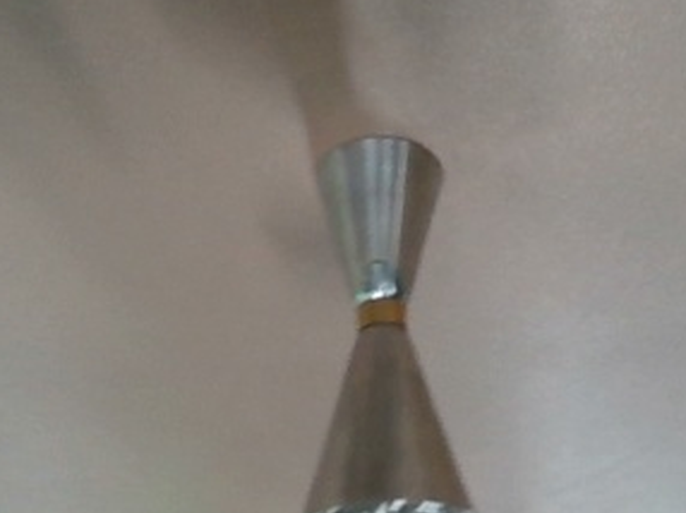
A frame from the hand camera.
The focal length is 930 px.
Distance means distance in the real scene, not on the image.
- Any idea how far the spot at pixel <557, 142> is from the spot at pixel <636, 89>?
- It's about 3.0 centimeters.
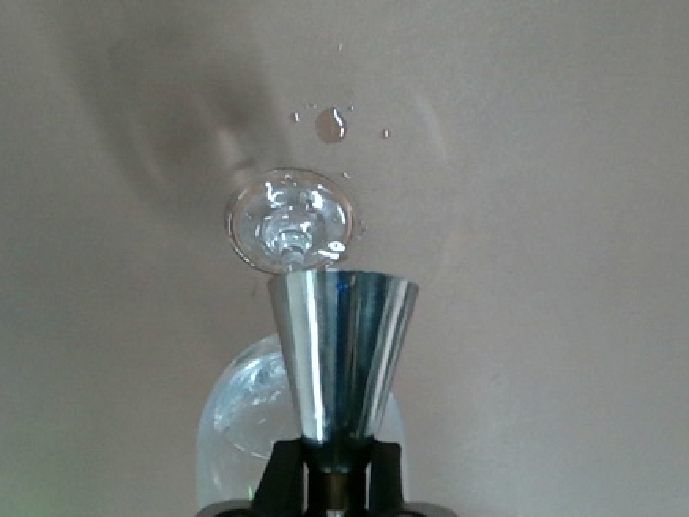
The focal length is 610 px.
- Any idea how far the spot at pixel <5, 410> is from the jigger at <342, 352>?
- It's about 35.2 centimeters.
